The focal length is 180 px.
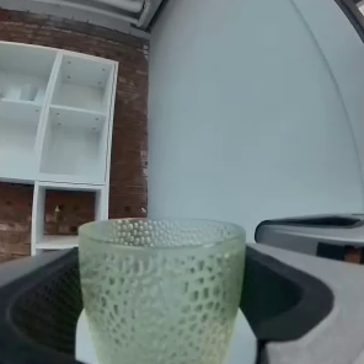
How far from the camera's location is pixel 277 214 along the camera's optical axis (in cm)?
47.5

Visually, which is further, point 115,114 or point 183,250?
point 115,114

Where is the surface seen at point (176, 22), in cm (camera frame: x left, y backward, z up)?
(1.3, -97.1, 104.8)

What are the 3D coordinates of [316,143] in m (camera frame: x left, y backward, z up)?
(-0.321, -0.389, 0.084)

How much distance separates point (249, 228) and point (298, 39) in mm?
563

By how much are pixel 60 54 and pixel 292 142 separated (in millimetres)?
1021

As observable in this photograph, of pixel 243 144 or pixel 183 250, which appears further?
pixel 243 144

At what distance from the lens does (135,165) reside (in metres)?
1.15

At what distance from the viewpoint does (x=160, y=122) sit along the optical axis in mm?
1067

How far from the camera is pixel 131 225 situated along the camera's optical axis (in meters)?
0.10

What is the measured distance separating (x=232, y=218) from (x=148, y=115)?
37.40 inches

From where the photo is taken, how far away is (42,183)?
23.29 inches

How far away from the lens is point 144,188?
1161mm

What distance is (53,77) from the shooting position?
63.1 centimetres

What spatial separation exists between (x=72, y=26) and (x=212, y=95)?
128.4 centimetres

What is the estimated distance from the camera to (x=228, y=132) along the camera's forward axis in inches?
24.90

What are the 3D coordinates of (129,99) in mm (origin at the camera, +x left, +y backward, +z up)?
(361, -1182, 582)

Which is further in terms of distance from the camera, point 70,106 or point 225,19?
point 70,106

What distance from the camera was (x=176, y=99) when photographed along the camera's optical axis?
3.041ft

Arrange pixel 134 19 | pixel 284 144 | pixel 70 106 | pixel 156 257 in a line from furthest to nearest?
pixel 134 19
pixel 70 106
pixel 284 144
pixel 156 257

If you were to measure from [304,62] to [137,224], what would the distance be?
22.32 inches

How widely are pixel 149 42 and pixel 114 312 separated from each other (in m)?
1.84

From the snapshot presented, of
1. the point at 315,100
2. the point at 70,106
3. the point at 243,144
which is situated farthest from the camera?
the point at 70,106
